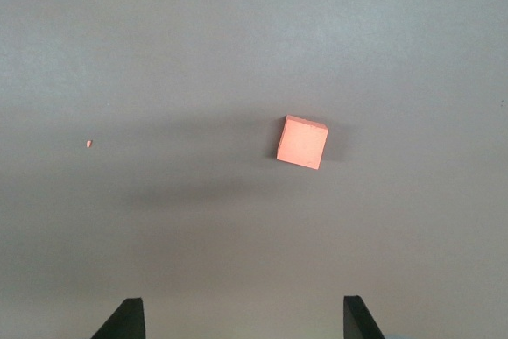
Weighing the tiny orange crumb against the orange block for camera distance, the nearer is the orange block.
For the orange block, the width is 6.6 cm.
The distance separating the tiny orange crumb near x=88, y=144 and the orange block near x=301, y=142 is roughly 35.4 cm.
